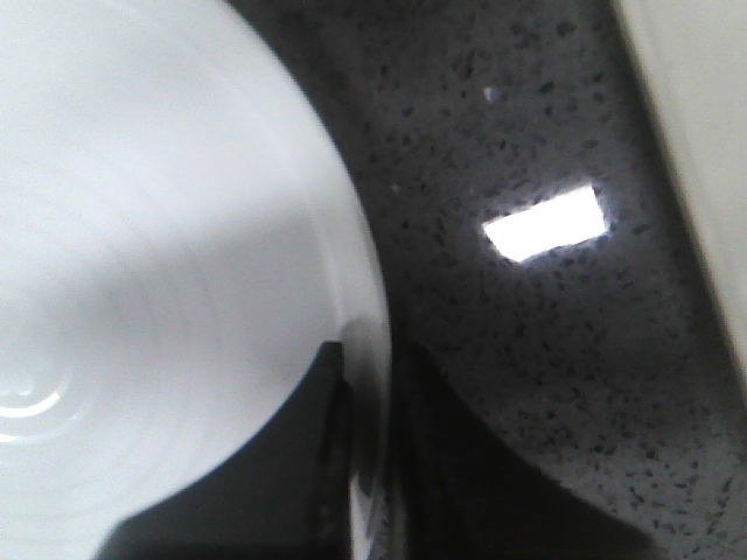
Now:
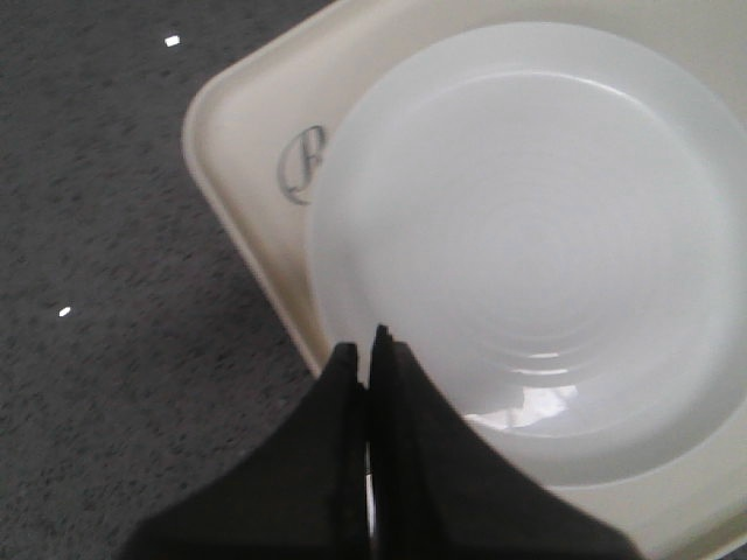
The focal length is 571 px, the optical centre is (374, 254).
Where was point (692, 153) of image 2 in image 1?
out of view
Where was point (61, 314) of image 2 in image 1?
out of view
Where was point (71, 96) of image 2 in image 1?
out of view
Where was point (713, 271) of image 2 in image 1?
out of view
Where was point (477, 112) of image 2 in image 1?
out of view
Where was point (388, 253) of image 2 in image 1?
out of view
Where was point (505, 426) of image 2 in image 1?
out of view
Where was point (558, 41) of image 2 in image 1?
out of view
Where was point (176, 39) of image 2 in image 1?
out of view
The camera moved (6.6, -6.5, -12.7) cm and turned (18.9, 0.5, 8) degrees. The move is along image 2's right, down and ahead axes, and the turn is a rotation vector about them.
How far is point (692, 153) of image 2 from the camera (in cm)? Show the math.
Same point in image 1: out of view, so can't triangulate
Depth by eye ≈ 23.6 cm
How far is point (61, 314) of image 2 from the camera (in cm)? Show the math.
Same point in image 1: out of view, so can't triangulate
Depth by eye ≈ 25.6 cm
